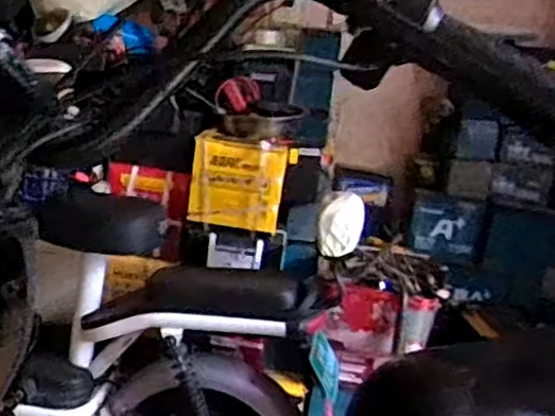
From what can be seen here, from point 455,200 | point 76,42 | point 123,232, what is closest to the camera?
point 123,232

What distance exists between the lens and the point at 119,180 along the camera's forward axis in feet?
4.780

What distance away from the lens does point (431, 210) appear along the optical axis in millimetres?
1877

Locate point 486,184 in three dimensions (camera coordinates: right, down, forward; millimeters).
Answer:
(563, -64, 1927)

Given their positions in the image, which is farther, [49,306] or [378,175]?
[378,175]

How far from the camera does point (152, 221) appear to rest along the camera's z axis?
1252mm

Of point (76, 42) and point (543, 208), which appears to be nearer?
point (76, 42)

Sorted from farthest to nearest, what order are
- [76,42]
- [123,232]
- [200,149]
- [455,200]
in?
[455,200] → [76,42] → [200,149] → [123,232]

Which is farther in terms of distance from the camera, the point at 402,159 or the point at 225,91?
the point at 402,159

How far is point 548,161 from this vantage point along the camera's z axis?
1960 millimetres

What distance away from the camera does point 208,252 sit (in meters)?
1.451

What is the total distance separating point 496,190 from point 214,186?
886 millimetres

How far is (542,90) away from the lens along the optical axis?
200.7 cm

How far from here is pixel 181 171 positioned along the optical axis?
4.785 ft

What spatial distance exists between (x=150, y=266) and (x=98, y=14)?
63.4 centimetres

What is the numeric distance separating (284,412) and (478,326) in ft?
1.919

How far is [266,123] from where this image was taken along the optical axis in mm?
1459

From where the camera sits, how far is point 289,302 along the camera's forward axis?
125.6cm

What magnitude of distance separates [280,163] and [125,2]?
650 millimetres

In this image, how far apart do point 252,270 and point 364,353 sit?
0.304 m

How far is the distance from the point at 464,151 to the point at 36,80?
112.3cm

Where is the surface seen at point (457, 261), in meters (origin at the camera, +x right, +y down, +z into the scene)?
(0.488, 0.149, 1.919)

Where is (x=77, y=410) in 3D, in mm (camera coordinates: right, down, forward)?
(-407, 414, 1302)
